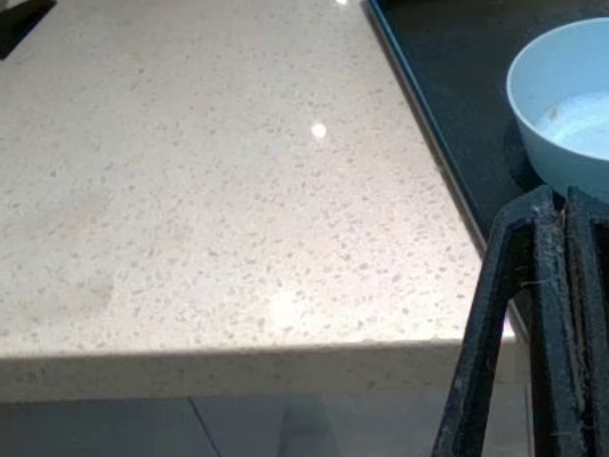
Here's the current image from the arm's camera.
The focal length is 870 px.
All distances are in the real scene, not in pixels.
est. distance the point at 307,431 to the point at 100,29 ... 834 mm
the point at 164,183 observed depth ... 512 mm
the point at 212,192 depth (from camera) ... 501 mm
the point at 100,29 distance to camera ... 638 mm
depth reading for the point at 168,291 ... 454 mm
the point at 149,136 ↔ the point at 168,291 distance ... 127 mm
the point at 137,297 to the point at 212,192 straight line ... 78 mm
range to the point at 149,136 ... 544 mm
